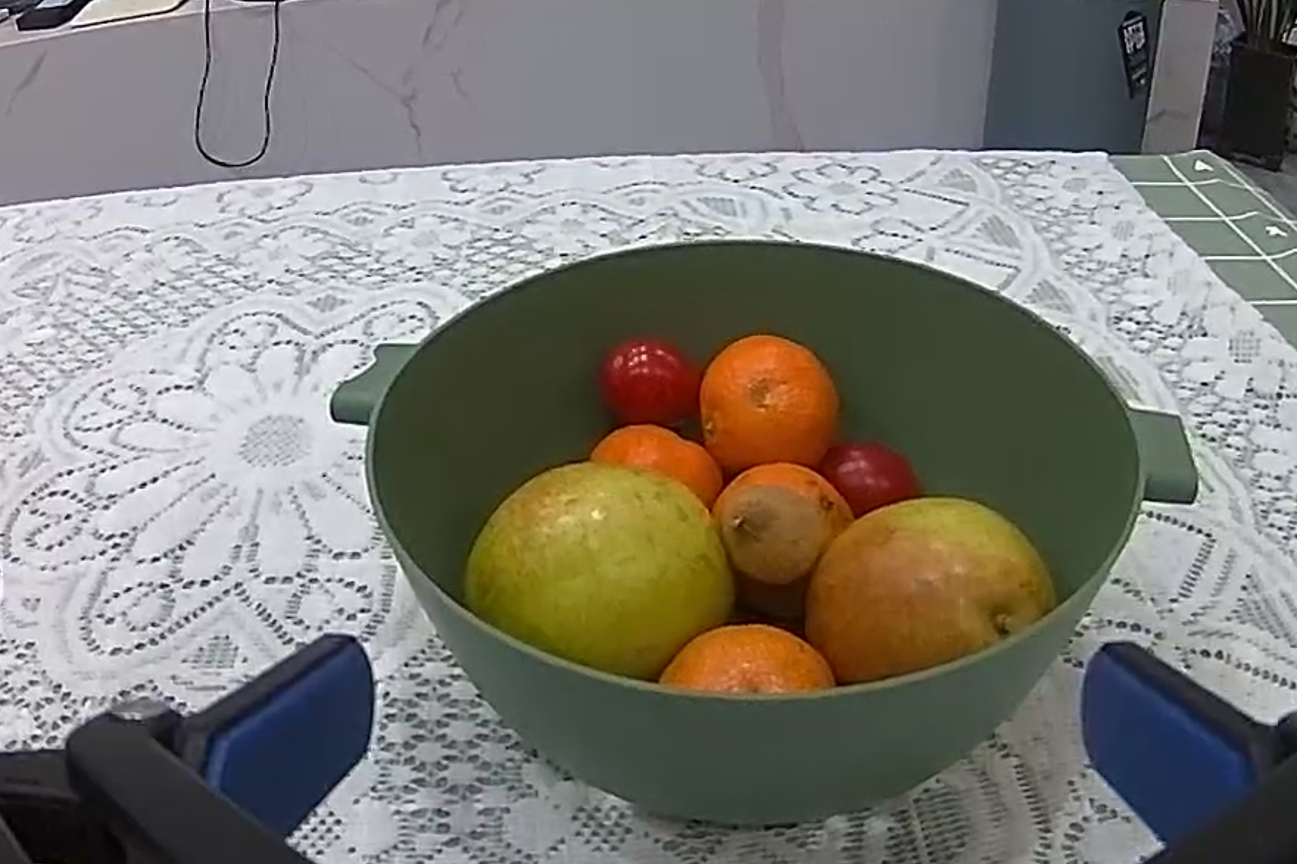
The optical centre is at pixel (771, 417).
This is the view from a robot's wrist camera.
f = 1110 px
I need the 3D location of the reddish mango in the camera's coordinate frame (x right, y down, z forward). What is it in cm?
(4.6, 4.7, 25.5)
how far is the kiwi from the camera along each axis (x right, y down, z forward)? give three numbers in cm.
(0.9, 3.9, 28.3)
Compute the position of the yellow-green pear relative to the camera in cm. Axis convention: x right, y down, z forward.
(-3.2, 4.4, 26.4)
